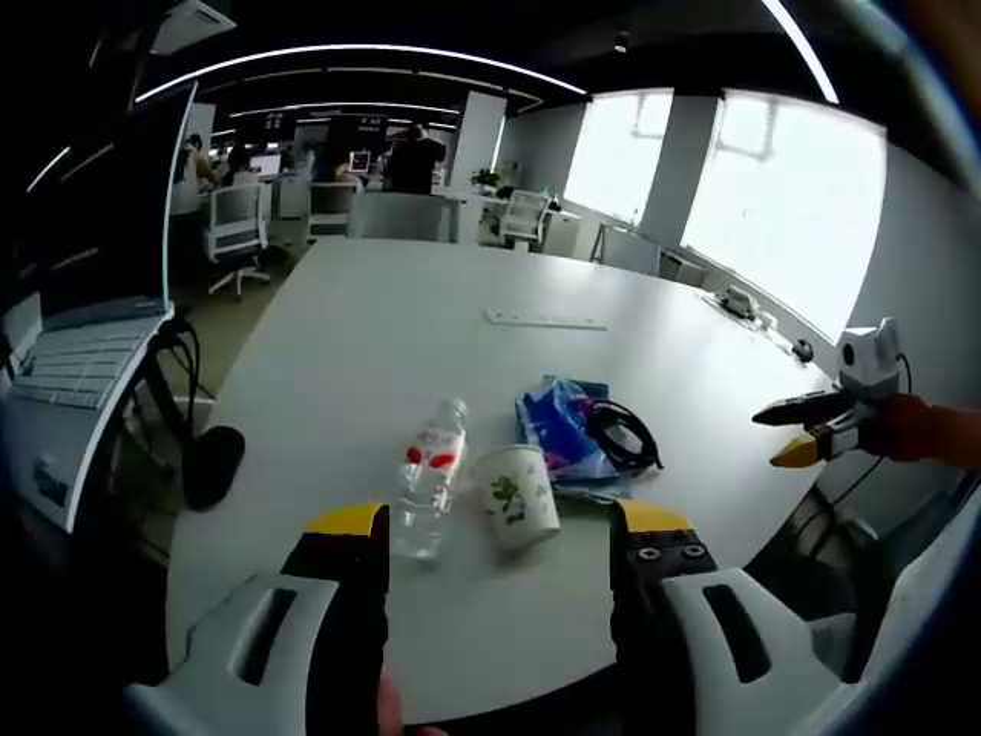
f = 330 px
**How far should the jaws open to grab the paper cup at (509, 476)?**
0.06 m

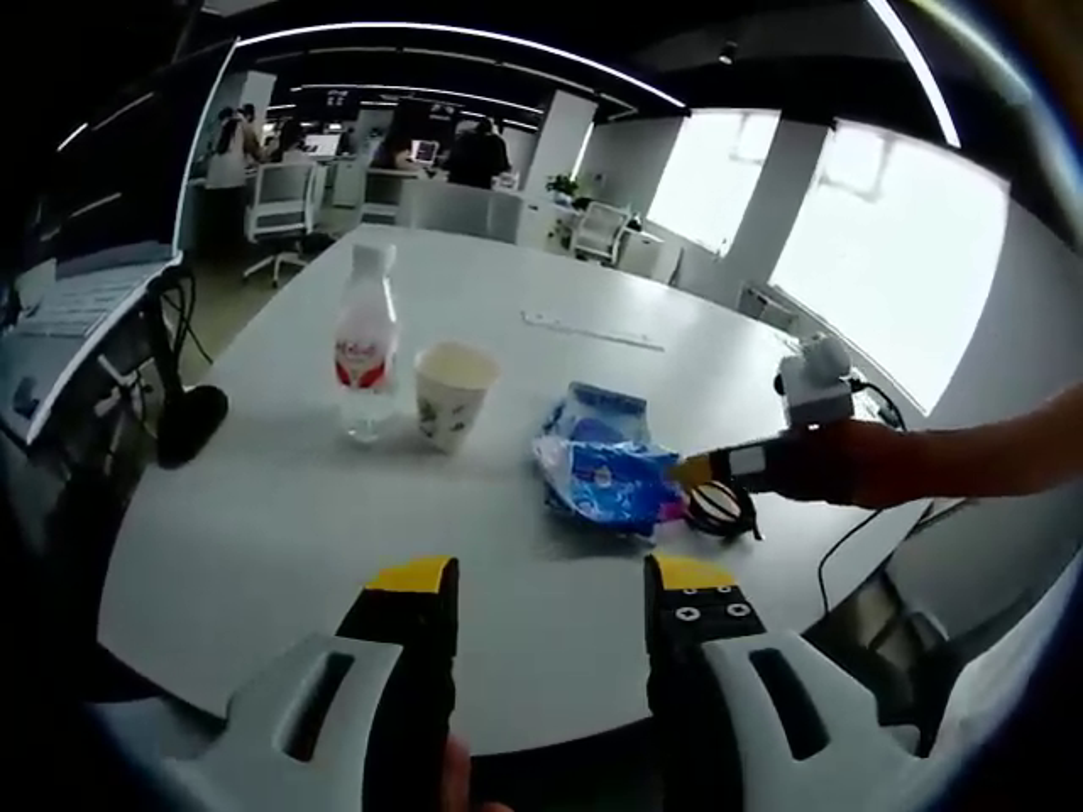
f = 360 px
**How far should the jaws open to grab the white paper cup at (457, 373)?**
0.06 m

